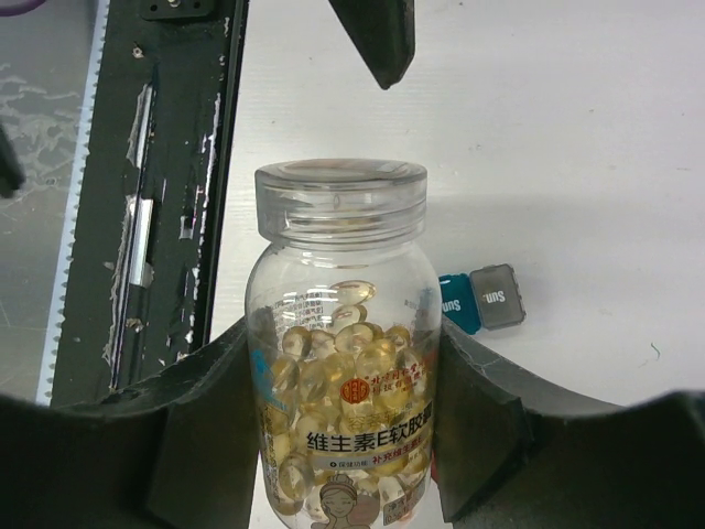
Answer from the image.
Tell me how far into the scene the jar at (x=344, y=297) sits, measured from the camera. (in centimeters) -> 8.9 centimeters, roughly.
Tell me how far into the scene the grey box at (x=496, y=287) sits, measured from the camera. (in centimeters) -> 27.3 centimeters, roughly.
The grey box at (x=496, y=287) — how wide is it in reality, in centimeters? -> About 2.7 centimeters.
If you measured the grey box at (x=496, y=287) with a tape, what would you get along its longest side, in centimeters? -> Around 3.9 centimeters, longest side.
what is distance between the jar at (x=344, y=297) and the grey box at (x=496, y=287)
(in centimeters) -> They're about 20.6 centimeters apart.
